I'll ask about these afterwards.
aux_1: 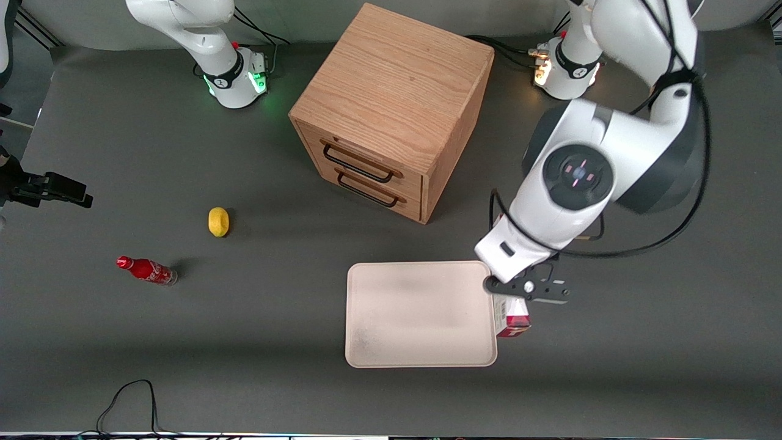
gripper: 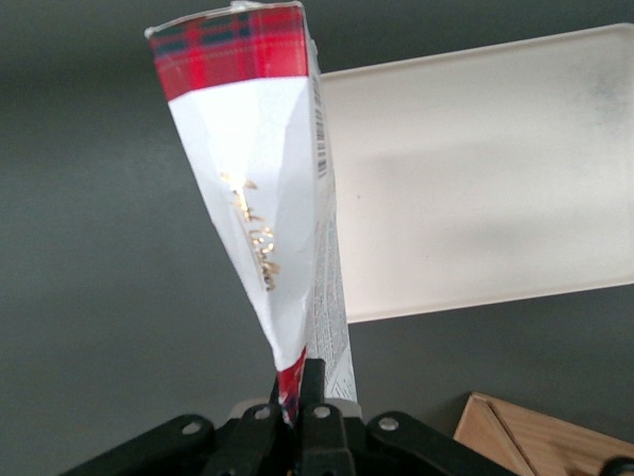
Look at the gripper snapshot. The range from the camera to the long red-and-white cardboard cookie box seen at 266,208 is 0.114 meters.
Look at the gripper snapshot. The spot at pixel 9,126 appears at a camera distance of 0.468 meters.
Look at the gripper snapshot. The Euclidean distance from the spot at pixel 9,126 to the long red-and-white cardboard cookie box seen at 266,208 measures 0.496 meters.
